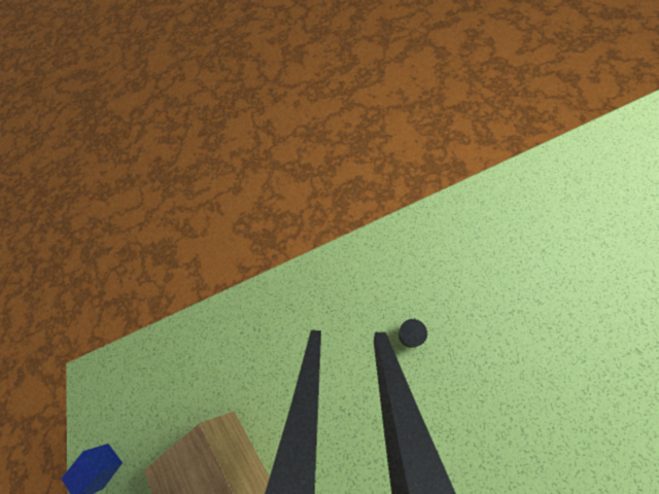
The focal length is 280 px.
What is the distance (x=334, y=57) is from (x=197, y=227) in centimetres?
117.5

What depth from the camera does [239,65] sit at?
1678 mm

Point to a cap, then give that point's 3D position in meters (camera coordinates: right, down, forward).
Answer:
(412, 332), at (0.070, 0.073, 0.242)

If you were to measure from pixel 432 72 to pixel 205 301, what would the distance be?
155.9 centimetres

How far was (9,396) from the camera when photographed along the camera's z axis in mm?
1148

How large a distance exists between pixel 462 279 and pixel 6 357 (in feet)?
6.014

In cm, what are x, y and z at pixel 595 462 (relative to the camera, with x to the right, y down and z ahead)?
(20.0, 16.2, 21.3)

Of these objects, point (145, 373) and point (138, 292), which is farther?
point (138, 292)

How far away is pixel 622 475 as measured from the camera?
20.8 cm

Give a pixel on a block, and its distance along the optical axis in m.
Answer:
[210, 462], 0.207 m

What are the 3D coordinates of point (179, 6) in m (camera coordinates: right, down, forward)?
(-1.075, -1.725, 2.042)

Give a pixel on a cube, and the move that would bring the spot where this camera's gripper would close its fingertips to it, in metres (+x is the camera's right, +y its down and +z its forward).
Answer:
(92, 470), offset (-0.215, 0.155, 0.119)

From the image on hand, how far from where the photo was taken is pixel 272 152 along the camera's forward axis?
1.385 metres

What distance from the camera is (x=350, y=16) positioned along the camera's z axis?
5.469 ft

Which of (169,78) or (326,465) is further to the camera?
(169,78)

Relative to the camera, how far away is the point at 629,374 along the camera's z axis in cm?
22.9

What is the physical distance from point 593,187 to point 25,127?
278.4cm

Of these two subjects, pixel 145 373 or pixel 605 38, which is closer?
pixel 145 373

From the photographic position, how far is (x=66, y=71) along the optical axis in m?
1.981

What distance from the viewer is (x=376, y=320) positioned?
0.278 metres
